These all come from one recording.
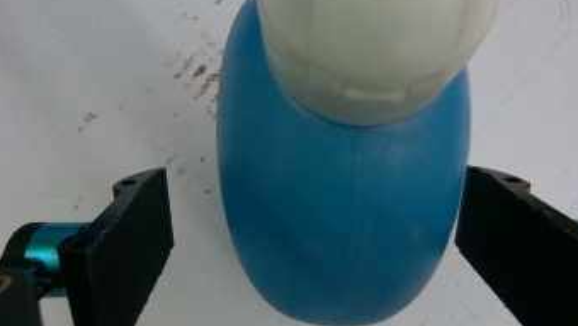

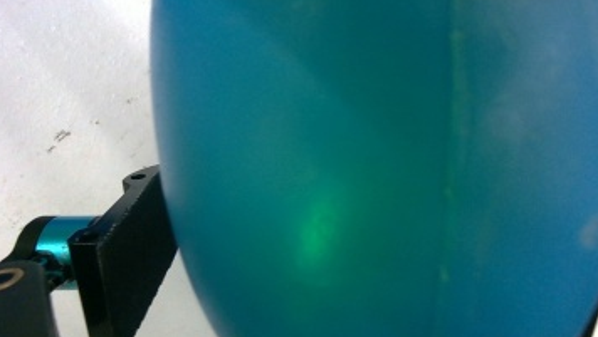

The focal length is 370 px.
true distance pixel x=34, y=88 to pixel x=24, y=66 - 20 mm
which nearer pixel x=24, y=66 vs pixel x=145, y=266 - pixel x=145, y=266
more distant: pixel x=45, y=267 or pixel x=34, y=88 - pixel x=34, y=88
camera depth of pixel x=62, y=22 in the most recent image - 235 mm
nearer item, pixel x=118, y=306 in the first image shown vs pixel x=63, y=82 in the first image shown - pixel x=118, y=306 in the first image shown
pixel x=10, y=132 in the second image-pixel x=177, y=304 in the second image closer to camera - pixel x=177, y=304 in the second image
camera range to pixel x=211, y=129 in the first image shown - 245 mm
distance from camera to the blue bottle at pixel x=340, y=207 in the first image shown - 85 mm
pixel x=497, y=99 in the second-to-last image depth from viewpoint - 258 mm
